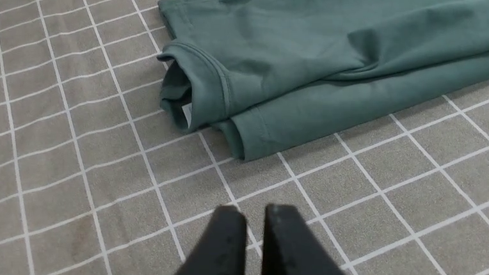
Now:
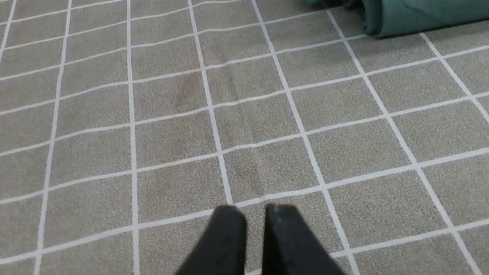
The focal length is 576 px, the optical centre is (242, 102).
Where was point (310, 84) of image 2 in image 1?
[190, 218]
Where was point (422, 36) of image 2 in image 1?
[278, 155]
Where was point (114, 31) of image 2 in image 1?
[3, 173]
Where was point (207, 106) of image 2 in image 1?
[101, 252]
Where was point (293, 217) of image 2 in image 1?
on the gripper
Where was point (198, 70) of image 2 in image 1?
[89, 213]
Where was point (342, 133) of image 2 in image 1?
hidden
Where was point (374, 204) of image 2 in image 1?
out of view
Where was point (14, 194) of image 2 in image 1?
out of view
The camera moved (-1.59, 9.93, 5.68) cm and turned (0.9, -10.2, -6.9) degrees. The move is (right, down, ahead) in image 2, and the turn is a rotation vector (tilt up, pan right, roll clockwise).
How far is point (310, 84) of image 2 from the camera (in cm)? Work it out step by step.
In image 1: (190, 218)
Lens distortion: small
Without the rotation = (190, 218) rotated by (-0.9, 10.2, 6.9) degrees = (278, 226)
Disparity in y = 226 - 84 = 142 px
Pixels from centre = 226 - 102 = 124 px
Depth = (focal length * move down - pixels from centre * move ahead) / disparity = (576 * 9.93 - 124 * 5.68) / 142 = (5719.68 - 704.32) / 142 = 5015.36 / 142 = 35.3 cm
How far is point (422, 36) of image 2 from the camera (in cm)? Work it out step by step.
In image 1: (278, 155)
Lens distortion: small
Without the rotation = (278, 155) rotated by (-0.9, 10.2, 6.9) degrees = (376, 176)
Disparity in y = 176 - 36 = 140 px
Pixels from centre = 176 - 102 = 74 px
Depth = (focal length * move down - pixels from centre * move ahead) / disparity = (576 * 9.93 - 74 * 5.68) / 140 = (5719.68 - 420.32) / 140 = 5299.36 / 140 = 37.9 cm
